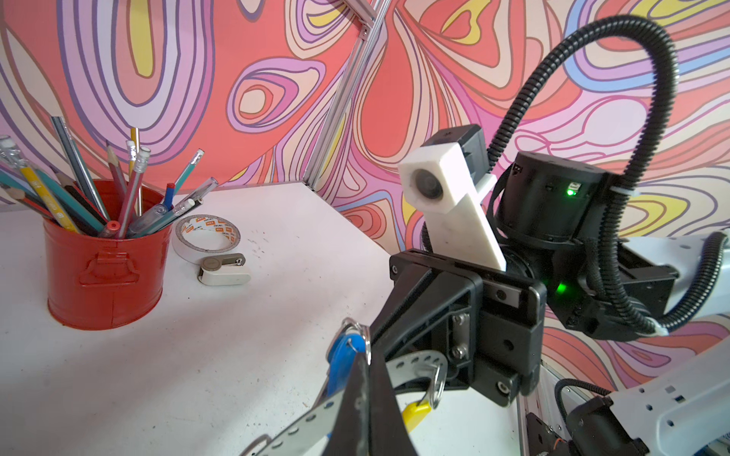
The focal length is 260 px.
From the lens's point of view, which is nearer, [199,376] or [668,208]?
[199,376]

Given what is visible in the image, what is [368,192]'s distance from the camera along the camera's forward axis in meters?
0.777

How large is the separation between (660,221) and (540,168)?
554 mm

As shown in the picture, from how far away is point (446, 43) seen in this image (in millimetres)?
611

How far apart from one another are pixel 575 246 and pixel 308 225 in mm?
517

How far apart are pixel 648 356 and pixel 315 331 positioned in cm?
71.1

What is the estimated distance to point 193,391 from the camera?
0.863 ft

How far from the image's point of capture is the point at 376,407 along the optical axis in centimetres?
6.8

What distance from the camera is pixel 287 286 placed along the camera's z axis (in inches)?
17.10

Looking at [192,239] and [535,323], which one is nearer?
[535,323]

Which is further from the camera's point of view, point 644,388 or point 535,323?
point 644,388

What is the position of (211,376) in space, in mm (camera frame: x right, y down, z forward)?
(-172, 157, 281)

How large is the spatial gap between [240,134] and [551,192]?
23.19 inches

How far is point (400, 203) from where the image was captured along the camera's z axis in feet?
2.412

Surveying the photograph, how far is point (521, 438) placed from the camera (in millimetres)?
422

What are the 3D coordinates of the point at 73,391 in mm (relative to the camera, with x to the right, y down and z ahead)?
(-258, 137, 224)

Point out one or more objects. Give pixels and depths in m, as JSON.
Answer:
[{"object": "small white gadget", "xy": [223, 270], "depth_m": 0.367}, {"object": "tape roll", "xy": [207, 236], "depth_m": 0.434}]

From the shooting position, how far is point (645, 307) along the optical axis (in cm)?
20.0
